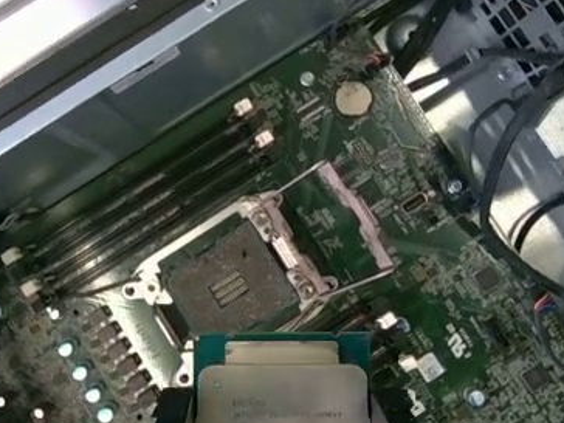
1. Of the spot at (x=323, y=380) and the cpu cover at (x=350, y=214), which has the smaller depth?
In this photo, of the spot at (x=323, y=380) and the cpu cover at (x=350, y=214), the one closer to the camera is the spot at (x=323, y=380).
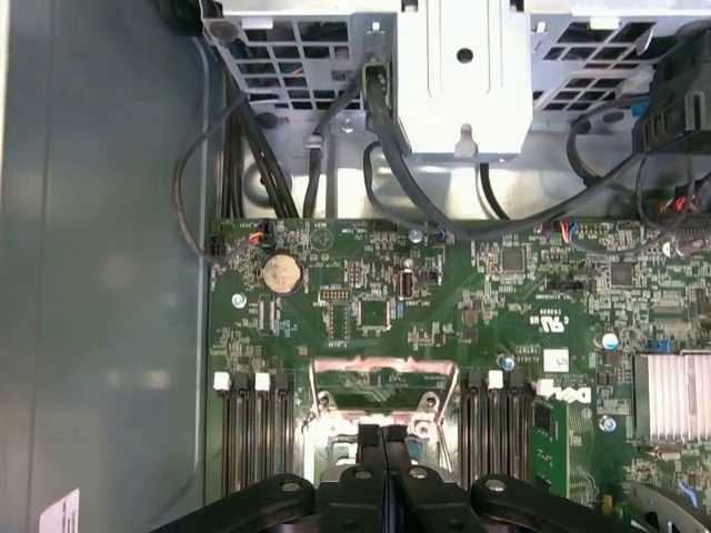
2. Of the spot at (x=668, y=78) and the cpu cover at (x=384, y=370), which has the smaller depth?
In this photo, of the spot at (x=668, y=78) and the cpu cover at (x=384, y=370), the one closer to the camera is the spot at (x=668, y=78).
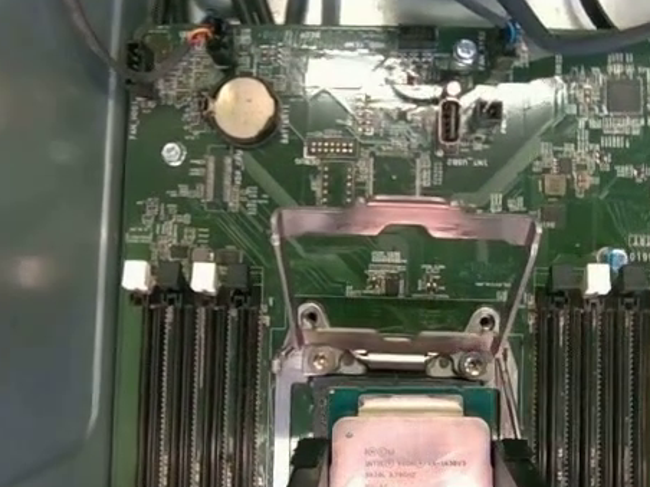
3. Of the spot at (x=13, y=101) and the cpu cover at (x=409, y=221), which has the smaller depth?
In this photo, of the spot at (x=13, y=101) and the cpu cover at (x=409, y=221), the one closer to the camera is the spot at (x=13, y=101).
